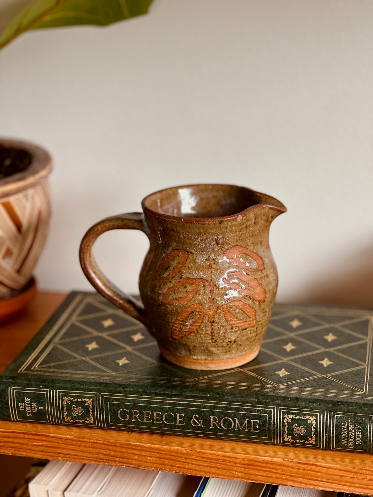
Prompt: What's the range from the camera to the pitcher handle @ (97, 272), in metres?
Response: 0.614 m.

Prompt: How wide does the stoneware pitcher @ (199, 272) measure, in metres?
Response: 0.137 m.

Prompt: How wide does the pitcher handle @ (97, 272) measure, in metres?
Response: 0.058 m.

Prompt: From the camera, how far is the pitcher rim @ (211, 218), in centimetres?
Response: 55.6 cm.

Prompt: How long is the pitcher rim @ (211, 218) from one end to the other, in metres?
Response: 0.102 m.

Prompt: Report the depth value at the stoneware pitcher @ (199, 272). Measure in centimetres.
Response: 56.9 cm.

